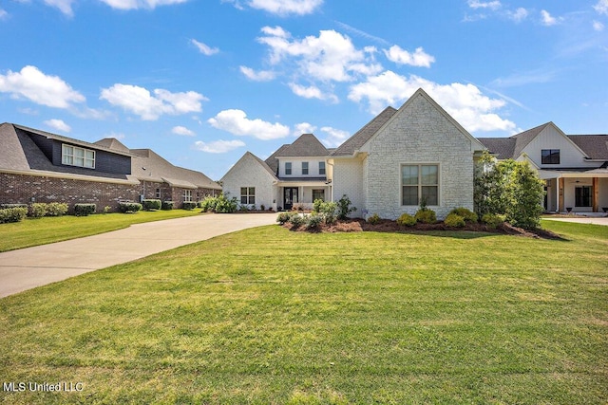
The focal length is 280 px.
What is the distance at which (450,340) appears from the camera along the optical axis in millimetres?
3361

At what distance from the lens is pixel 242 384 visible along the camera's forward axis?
2625 millimetres

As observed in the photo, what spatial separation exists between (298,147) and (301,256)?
25.5m

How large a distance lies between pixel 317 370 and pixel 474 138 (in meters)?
13.6

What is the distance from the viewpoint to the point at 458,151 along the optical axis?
510 inches

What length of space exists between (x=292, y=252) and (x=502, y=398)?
5.91 m

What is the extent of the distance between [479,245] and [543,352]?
6453 mm

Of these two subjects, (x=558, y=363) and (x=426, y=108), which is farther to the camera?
(x=426, y=108)

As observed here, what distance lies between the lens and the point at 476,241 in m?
9.52

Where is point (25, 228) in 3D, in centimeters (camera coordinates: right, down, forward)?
(-1510, 139, 1528)

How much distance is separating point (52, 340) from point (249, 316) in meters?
2.36

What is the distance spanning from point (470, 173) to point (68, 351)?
47.4ft

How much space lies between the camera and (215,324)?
3.77 meters

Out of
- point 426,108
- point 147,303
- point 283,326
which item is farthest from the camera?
point 426,108

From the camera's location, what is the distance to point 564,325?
147 inches

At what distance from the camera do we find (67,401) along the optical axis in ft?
8.06

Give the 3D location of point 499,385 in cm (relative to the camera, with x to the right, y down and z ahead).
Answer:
(181, 170, 262)

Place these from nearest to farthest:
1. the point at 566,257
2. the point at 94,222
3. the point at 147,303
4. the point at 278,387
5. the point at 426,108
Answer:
the point at 278,387 → the point at 147,303 → the point at 566,257 → the point at 426,108 → the point at 94,222

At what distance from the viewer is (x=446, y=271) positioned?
241 inches

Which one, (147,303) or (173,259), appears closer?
(147,303)

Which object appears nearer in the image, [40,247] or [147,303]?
[147,303]

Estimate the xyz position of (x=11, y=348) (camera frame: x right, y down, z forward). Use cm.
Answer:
(-341, 171, 329)

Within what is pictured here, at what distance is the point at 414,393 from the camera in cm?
249
